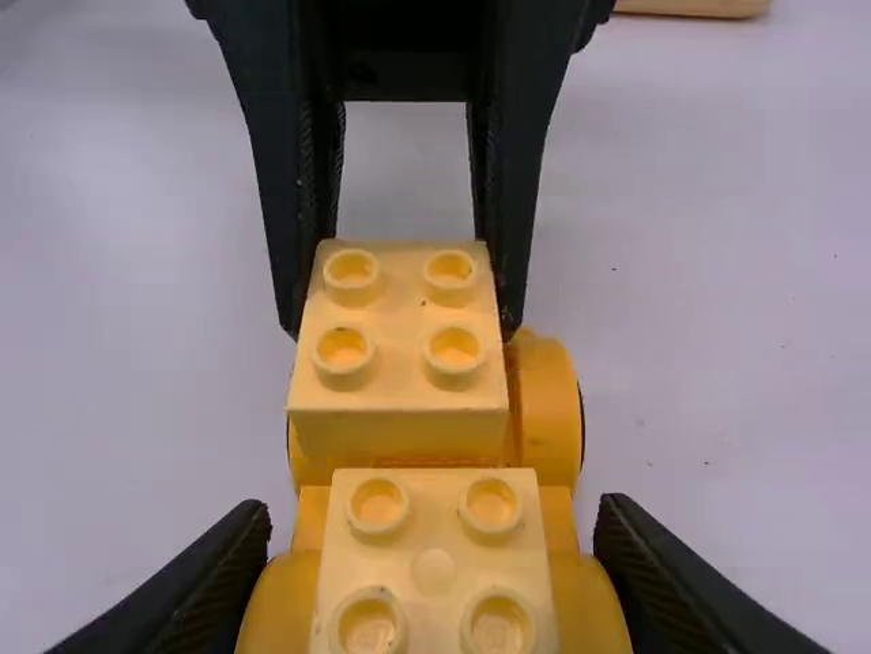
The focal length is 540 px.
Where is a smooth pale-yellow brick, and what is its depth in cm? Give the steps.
Position in the image: (355, 564)
Edges: (321, 561), (547, 561)
Apparent size = 547 − 321 = 226 px
True size ≈ 3.1 cm
Distance from the camera = focal length × true size ÷ apparent size = 540 × 3.1 ÷ 226 = 7.4 cm
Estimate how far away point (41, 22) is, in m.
0.314
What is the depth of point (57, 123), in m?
0.234
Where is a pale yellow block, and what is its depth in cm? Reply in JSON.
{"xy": [400, 367], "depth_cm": 8.3}
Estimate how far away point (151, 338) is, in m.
0.152
